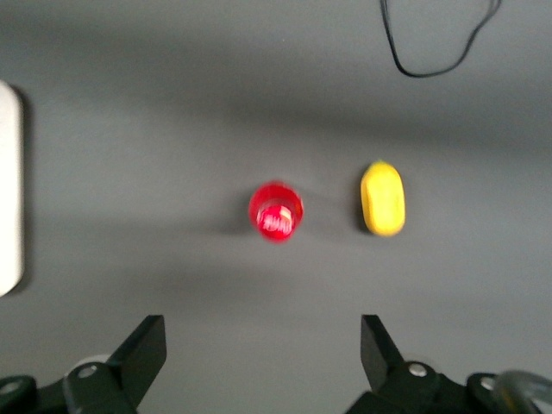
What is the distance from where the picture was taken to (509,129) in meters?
0.416

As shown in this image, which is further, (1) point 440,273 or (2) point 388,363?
(1) point 440,273

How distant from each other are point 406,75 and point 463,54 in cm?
7.6

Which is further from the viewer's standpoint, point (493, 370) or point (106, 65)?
point (493, 370)

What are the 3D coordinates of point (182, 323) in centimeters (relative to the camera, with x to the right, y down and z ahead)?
(-12.3, 14.7, 41.8)

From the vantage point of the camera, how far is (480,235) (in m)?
0.426

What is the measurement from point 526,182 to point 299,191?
29.3 cm

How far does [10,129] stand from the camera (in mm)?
390

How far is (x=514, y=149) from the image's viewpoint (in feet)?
1.374

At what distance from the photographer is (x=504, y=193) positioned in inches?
16.64

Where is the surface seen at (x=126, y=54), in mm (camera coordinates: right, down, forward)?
(-182, -181, 390)

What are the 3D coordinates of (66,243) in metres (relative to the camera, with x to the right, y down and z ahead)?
(-0.262, 0.044, 0.405)

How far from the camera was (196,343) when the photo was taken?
42.1cm

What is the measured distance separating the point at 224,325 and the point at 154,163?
0.220 metres

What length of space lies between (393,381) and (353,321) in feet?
1.174

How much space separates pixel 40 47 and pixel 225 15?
0.220 m

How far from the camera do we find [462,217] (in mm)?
423

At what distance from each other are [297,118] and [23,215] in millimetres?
352

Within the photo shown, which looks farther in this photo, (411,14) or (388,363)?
(411,14)

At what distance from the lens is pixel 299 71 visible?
40.0 centimetres

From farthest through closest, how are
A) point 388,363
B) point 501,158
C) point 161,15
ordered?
point 501,158 → point 161,15 → point 388,363

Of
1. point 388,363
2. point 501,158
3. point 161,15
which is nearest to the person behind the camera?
point 388,363

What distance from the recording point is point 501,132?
41.6 cm
